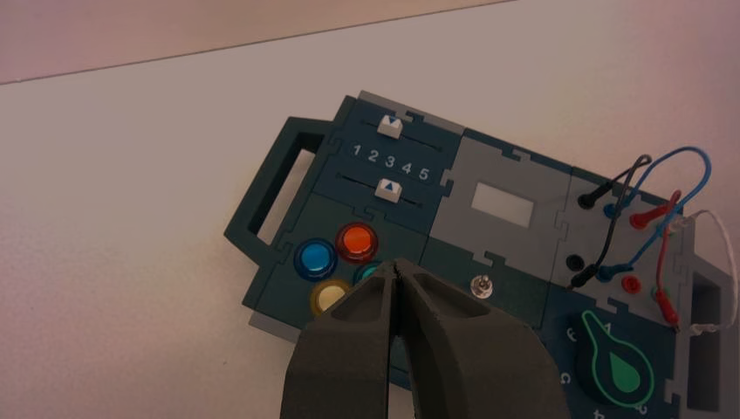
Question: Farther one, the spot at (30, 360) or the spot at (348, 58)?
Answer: the spot at (348, 58)

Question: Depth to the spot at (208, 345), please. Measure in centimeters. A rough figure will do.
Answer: about 33 centimetres

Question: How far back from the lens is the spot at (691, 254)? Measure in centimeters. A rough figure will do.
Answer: about 30 centimetres

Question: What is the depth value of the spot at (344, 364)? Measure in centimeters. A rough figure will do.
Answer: about 7 centimetres

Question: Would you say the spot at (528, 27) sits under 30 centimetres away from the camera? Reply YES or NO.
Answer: NO

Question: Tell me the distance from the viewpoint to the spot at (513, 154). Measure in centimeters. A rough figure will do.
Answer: about 32 centimetres

